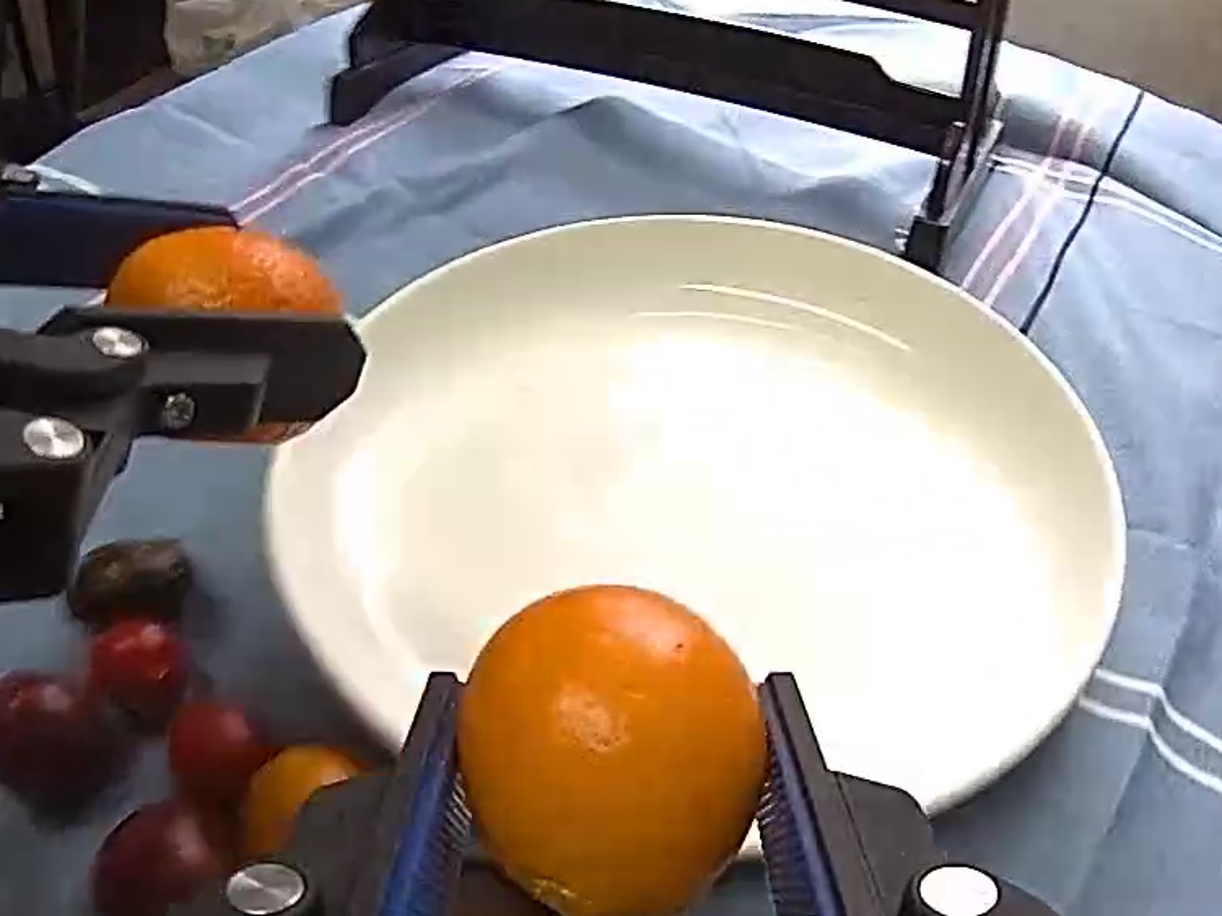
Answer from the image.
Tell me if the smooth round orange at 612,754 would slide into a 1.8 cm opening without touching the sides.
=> no
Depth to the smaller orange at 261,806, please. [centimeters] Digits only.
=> 21.1
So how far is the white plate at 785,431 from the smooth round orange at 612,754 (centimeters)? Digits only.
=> 25.0
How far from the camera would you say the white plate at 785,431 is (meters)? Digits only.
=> 0.338
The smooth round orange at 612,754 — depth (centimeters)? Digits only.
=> 9.7
